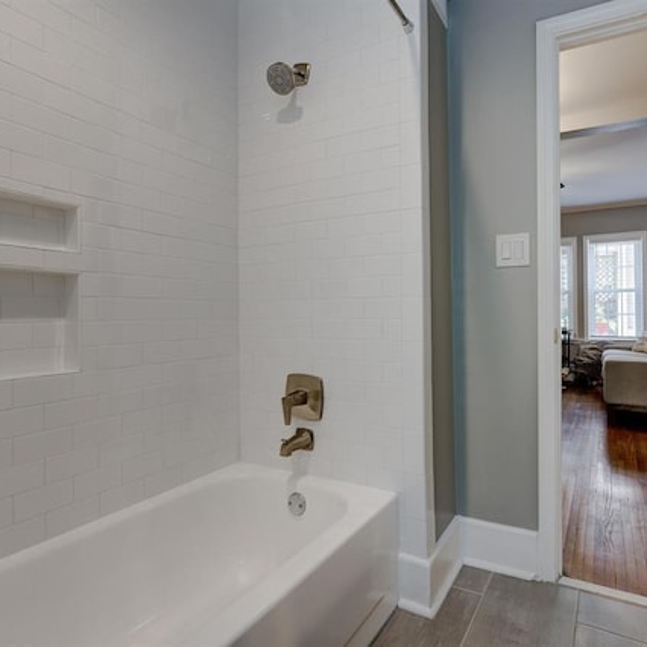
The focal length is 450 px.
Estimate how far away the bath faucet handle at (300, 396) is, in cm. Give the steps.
Edges: (290, 373), (290, 424)
Actual span ≈ 20.3 cm
Apparent span = 424 - 373 = 51 px
Distance from the camera = focal length * actual span / apparent span = 450 * 20.3 / 51 = 179.1 cm
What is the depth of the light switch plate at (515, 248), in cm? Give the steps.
Edges: (512, 233), (512, 267)
Actual span ≈ 13.3 cm
Apparent span = 267 - 233 = 34 px
Distance from the camera = focal length * actual span / apparent span = 450 * 13.3 / 34 = 176.0 cm
